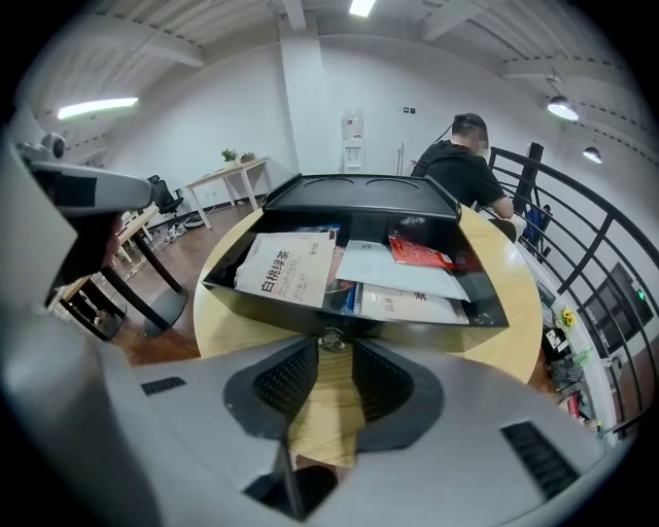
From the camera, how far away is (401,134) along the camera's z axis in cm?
197.3

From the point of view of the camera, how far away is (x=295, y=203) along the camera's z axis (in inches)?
7.24

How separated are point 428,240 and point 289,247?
0.513 ft

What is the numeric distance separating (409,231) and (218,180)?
11.278ft

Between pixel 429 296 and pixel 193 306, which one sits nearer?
pixel 429 296

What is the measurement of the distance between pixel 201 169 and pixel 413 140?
3803 millimetres

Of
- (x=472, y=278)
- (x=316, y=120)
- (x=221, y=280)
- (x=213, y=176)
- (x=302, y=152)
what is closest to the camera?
(x=472, y=278)

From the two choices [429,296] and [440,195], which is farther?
[440,195]

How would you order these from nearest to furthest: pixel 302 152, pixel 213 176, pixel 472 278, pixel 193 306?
pixel 472 278 → pixel 193 306 → pixel 213 176 → pixel 302 152

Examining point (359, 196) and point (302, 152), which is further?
point (302, 152)

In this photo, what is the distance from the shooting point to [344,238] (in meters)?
0.19

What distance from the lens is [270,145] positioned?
6.881ft

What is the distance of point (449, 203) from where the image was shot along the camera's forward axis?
151 mm

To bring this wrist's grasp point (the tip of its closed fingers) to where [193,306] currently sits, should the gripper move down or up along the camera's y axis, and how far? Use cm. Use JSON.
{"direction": "down", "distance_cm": 32.4}

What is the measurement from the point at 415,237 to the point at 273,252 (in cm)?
15.7

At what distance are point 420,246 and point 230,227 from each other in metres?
2.37

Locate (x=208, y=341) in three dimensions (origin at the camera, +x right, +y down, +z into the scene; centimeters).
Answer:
(-12.2, 8.2, 12.2)

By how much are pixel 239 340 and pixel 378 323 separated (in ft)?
0.42

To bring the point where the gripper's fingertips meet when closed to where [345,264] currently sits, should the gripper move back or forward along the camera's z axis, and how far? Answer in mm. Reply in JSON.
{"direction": "forward", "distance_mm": 47}

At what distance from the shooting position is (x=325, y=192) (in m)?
0.20

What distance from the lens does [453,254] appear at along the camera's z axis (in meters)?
0.14

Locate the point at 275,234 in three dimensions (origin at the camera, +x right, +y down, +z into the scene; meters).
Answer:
(-0.061, -0.029, 0.166)

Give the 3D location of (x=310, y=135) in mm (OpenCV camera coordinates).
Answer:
(-290, -1850, 1926)

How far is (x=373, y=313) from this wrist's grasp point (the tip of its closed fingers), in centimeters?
4.5

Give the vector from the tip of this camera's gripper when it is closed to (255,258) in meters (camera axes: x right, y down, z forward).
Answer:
(-0.067, -0.054, 0.039)

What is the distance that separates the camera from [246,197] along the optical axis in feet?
8.63

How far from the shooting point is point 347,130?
6.121ft
